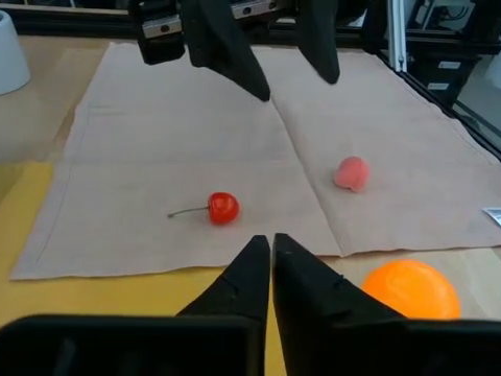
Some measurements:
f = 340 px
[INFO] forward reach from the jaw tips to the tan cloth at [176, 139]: 25.1 cm
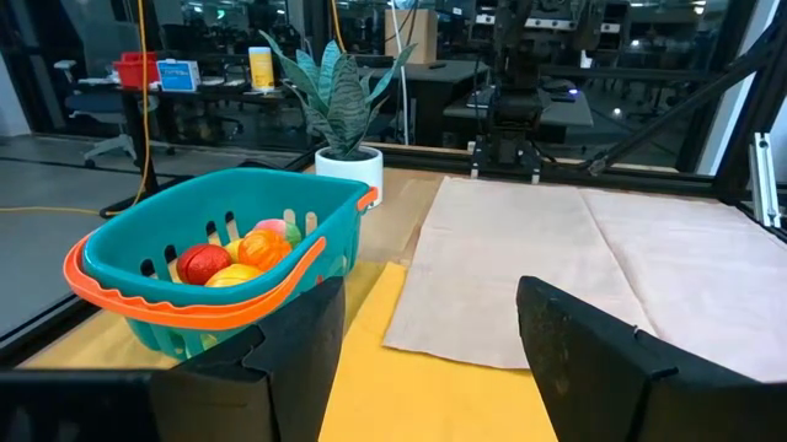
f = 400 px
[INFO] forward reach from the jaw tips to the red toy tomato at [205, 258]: 21.1 cm
